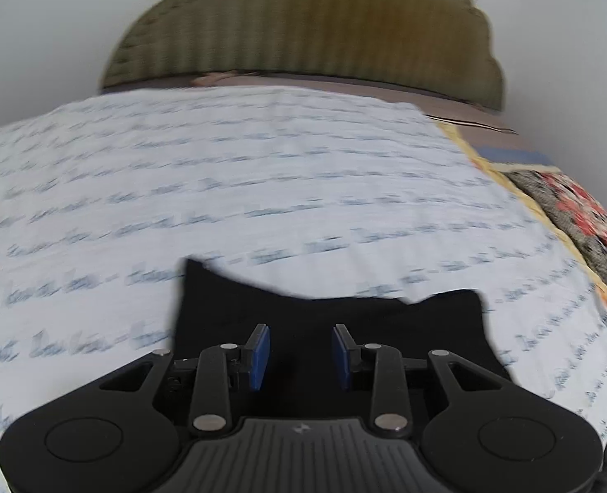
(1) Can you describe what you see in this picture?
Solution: A black cloth item lies on a bed with a white patterned sheet and an olive padded headboard, with your dark gripper in the foreground and a red floral patterned fabric at the right.
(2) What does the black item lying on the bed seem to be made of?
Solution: It seems to be made of soft fabric.
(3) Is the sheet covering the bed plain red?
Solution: No, the sheet is white with rows of bluish-grey, writing-like marks.
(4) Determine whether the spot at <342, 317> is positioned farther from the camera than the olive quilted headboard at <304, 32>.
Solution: no
